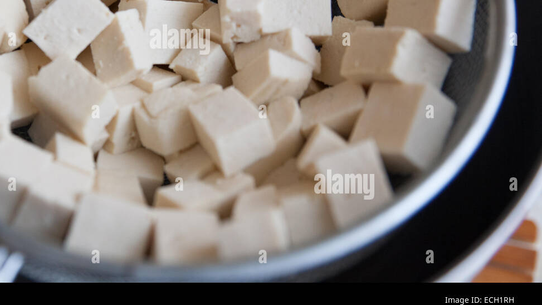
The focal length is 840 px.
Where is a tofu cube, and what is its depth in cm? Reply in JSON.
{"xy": [392, 57], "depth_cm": 22.5}
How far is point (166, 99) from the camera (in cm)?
24.2
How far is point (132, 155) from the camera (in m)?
0.248
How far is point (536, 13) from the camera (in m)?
0.250
